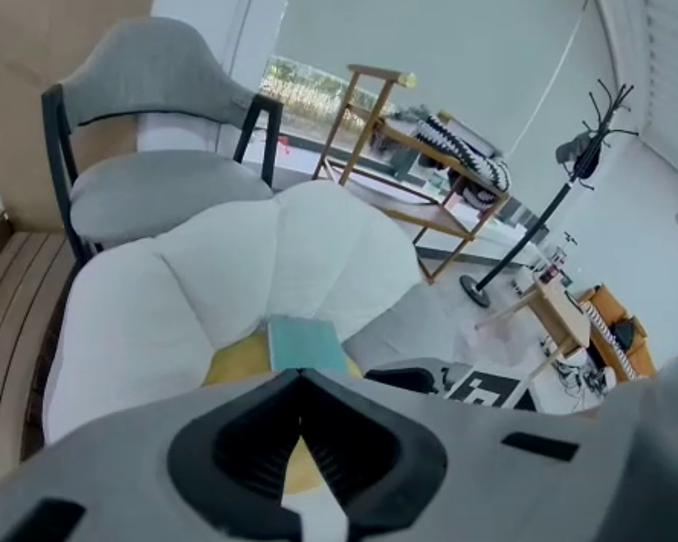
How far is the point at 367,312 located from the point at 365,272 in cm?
10.8

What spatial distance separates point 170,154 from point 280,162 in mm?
430

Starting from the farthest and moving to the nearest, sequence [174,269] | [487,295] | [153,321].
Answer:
[487,295] > [174,269] > [153,321]

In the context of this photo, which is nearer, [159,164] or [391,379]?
[391,379]

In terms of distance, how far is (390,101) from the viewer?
36.54 inches

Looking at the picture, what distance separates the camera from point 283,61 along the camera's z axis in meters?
0.67

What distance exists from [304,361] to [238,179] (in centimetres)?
44.9

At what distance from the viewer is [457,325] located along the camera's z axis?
1.30 metres

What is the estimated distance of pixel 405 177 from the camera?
4.384 ft

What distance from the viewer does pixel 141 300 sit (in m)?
0.27

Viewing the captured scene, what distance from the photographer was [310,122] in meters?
0.96

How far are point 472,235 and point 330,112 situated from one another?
33.05 inches

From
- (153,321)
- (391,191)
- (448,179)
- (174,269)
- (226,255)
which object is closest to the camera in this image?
(153,321)

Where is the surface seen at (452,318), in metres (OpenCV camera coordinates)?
(0.675, 0.279, 1.323)

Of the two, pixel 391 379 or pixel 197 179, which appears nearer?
pixel 391 379

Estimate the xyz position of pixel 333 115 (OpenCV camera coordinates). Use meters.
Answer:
(-0.003, -0.736, 0.965)

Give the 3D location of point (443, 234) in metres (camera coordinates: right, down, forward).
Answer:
(0.715, -0.243, 1.531)

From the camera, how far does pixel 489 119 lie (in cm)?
117.1

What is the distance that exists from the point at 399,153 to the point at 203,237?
123.7 centimetres

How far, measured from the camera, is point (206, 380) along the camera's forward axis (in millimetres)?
365

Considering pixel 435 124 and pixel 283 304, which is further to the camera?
pixel 435 124

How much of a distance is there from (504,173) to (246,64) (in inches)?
34.65

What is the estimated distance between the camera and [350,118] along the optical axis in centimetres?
100.3
